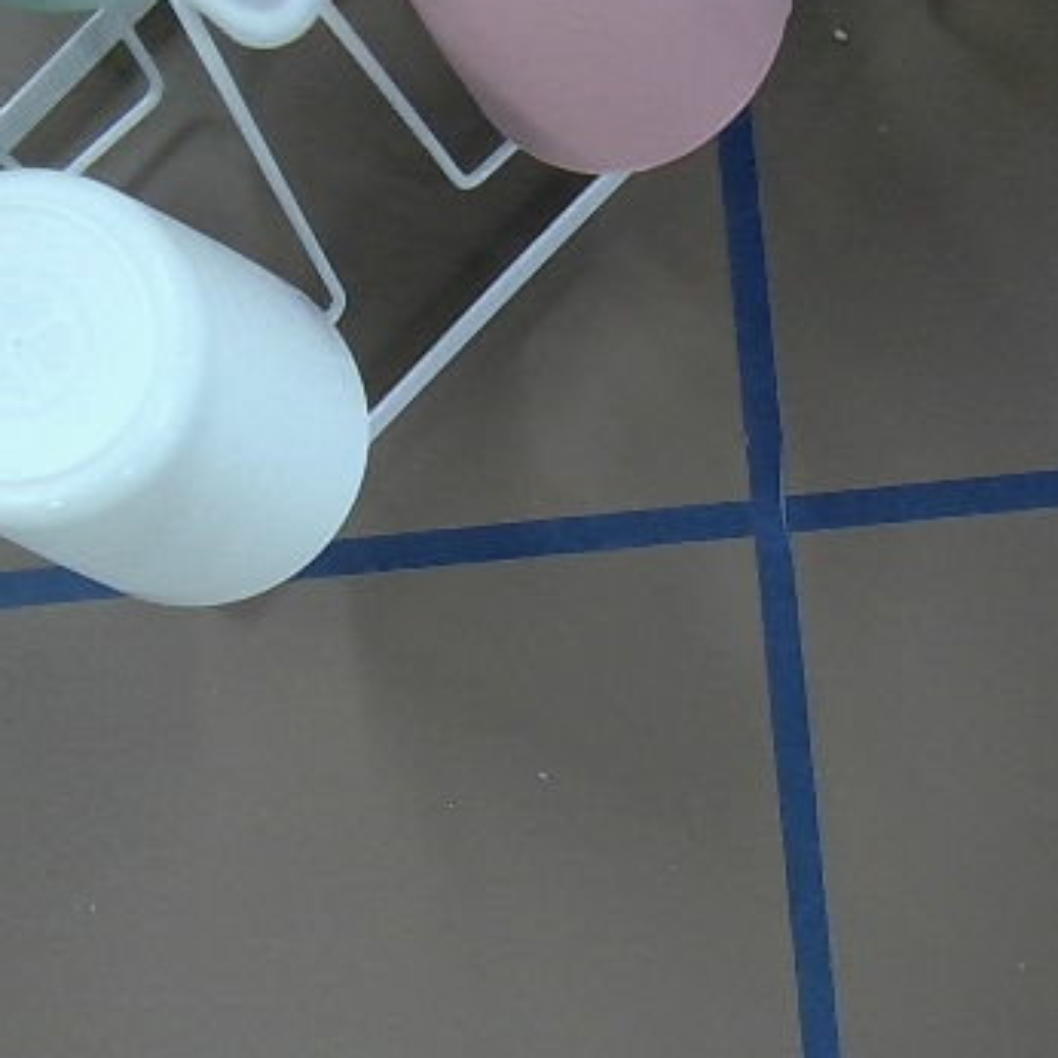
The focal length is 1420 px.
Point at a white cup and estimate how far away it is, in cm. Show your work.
Pixel: (77, 371)
Endpoints: (29, 549), (188, 231)
Size in the image = √((188 - 29)² + (549 - 231)²) = 356 px
Physical size ≈ 6.0 cm
Distance = focal length · physical size / size in the image = 1420 · 6.0 / 356 = 23.9 cm
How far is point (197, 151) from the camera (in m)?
0.383
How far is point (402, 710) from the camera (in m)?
0.380
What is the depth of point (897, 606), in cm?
37.5
